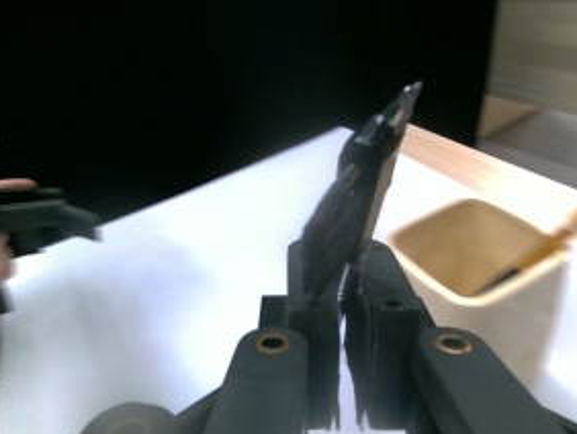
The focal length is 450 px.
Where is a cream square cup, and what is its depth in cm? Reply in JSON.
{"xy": [457, 246], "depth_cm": 30.6}
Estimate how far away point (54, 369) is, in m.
0.39
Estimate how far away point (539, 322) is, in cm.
24.5
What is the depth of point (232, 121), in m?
0.94
